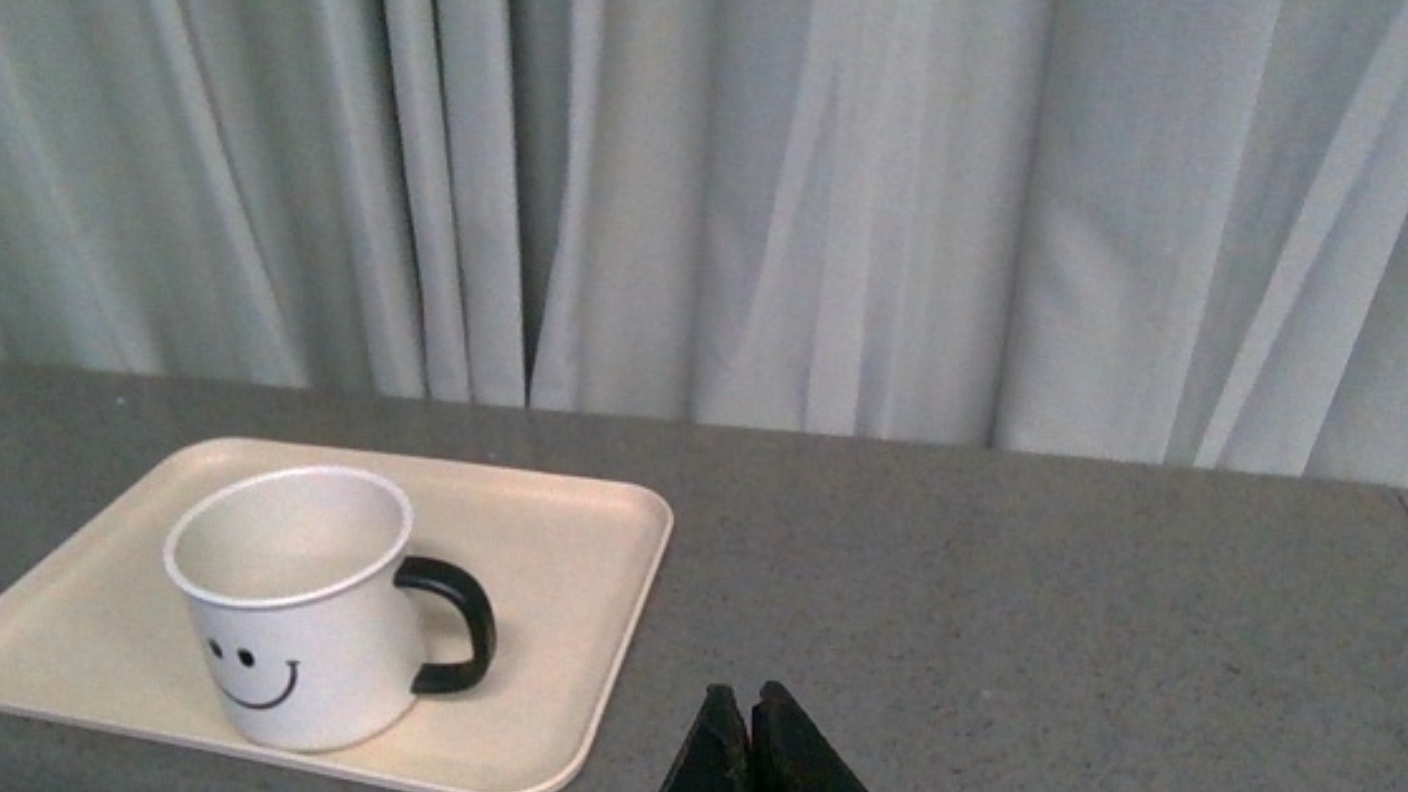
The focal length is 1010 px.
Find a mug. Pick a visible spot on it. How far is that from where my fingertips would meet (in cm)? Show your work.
Where the fingertips would meet: at (745, 714), depth ≈ 10.0 cm
Mug: at (288, 563), depth ≈ 43.6 cm
Ahead = object depth - fingertip depth = 43.6 - 10.0 = 33.6 cm
Right of the fingertips ≈ -17.2 cm
Down from the fingertips ≈ 1.0 cm
Distance = √(ahead² + right² + down²) = √(33.6² + (-17.2)² + 1.0²) = 37.8 cm
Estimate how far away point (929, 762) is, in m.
0.406
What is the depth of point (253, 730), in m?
0.402
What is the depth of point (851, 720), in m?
0.427
